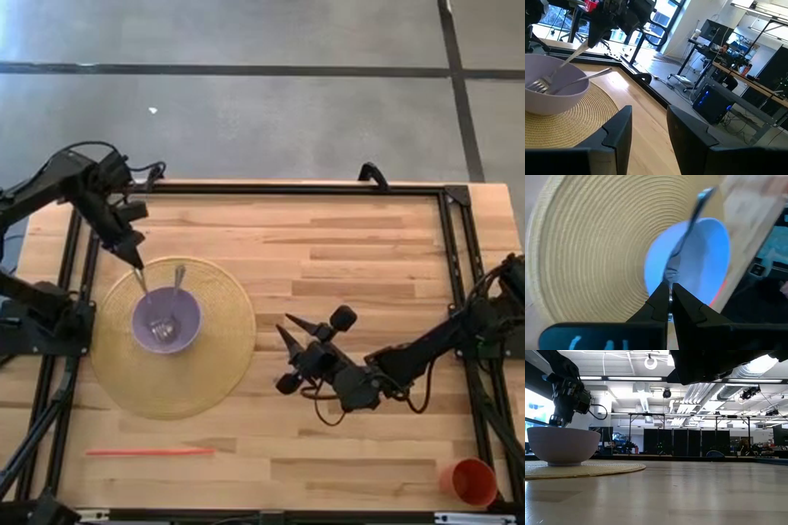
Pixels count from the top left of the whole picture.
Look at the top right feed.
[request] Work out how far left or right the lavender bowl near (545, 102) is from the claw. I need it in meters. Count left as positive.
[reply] +0.152
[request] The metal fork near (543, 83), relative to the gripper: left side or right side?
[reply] left
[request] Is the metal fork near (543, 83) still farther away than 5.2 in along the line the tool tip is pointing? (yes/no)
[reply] Yes
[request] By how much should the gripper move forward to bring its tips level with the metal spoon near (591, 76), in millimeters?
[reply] 236
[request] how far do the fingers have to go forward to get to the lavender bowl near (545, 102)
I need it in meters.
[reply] 0.138
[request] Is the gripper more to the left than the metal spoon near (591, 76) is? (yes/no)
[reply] No
